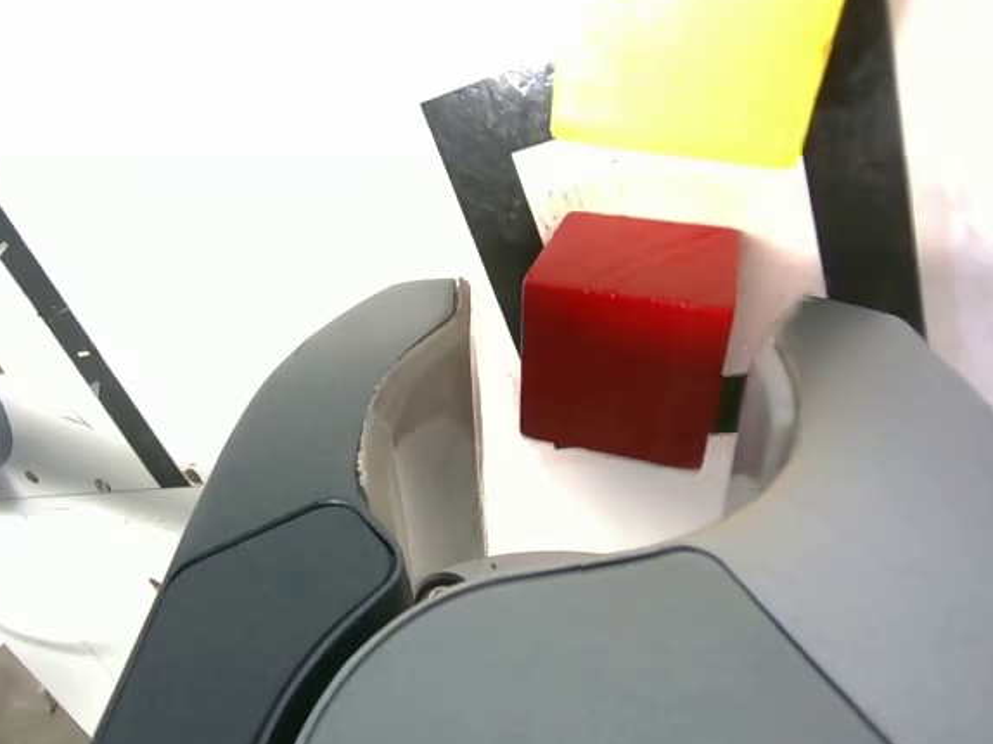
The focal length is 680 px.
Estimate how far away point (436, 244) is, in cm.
18.4
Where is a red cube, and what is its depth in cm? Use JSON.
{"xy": [627, 339], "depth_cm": 13.0}
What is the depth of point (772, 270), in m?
0.156
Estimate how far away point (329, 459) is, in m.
0.079
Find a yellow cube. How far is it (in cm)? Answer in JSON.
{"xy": [704, 38], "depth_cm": 10.4}
